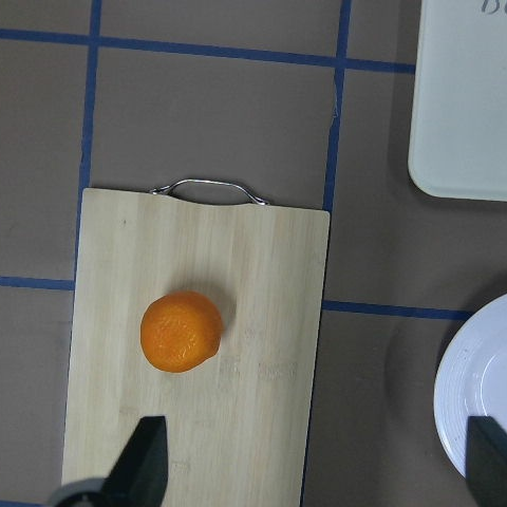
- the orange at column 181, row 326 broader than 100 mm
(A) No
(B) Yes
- A
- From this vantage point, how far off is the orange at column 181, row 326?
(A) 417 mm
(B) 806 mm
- A
